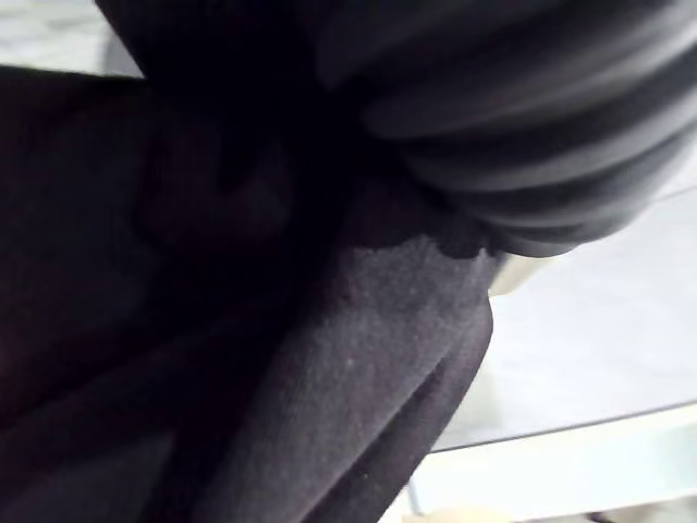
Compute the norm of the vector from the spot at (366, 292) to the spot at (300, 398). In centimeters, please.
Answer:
approximately 2.4 cm
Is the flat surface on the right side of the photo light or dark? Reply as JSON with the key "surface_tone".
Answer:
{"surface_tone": "light"}
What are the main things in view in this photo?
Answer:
Dark fabric, a black ribbed object, a pale surface
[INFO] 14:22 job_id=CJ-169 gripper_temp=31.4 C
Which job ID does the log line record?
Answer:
CJ-169
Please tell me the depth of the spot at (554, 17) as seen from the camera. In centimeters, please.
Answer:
approximately 3.7 cm
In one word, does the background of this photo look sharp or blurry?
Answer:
Blurry
